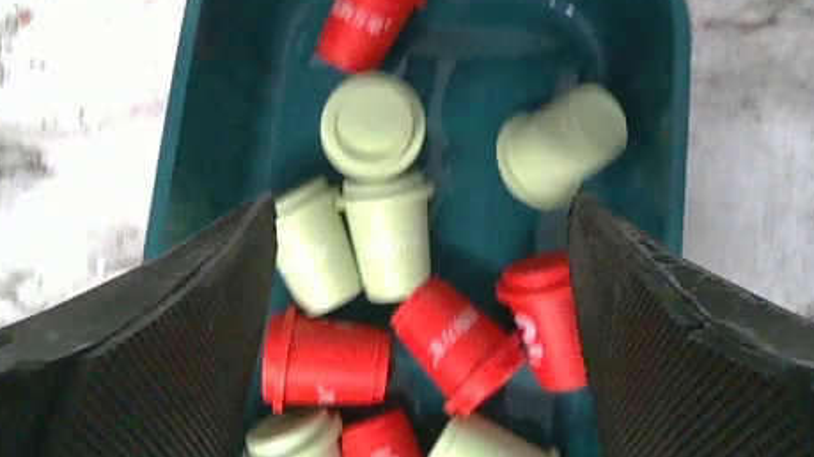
- Along the gripper's axis, how far is the storage basket near (623, 7) ahead of the jaws?
- Close to 11.8 centimeters.
- am i left of the storage basket near (623, 7)
True or false?
- True
